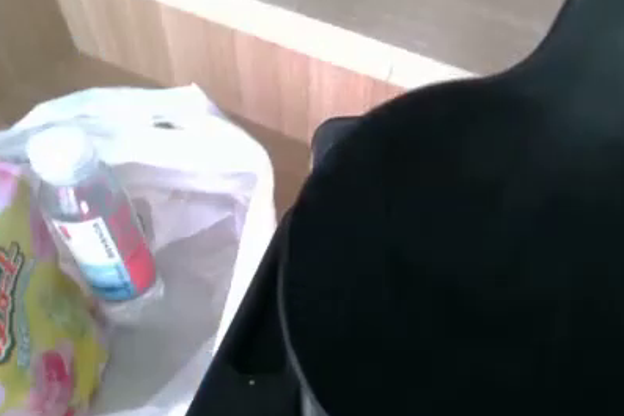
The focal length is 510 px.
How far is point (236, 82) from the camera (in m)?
0.579
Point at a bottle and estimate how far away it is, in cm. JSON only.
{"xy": [90, 212], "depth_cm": 35.9}
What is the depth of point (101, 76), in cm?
65.3
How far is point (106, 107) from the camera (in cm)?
36.4
